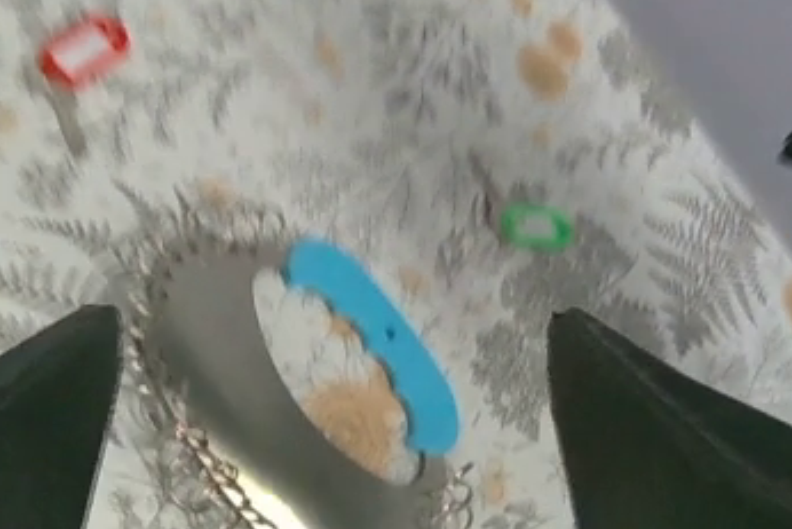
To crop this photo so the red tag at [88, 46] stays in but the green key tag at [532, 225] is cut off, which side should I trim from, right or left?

right

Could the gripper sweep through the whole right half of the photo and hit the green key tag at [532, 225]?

yes

